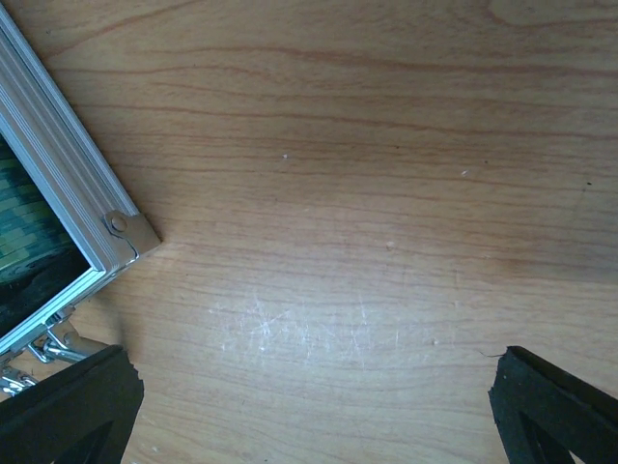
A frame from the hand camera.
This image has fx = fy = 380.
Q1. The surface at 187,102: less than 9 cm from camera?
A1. No

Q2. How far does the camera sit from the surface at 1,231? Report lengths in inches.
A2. Its depth is about 4.8 in.

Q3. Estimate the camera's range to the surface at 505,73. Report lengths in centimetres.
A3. It's 10.7 cm away.

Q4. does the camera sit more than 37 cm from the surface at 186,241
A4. No

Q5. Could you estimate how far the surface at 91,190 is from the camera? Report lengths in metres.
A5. Close to 0.137 m.

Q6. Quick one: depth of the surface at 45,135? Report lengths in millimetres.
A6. 132 mm.

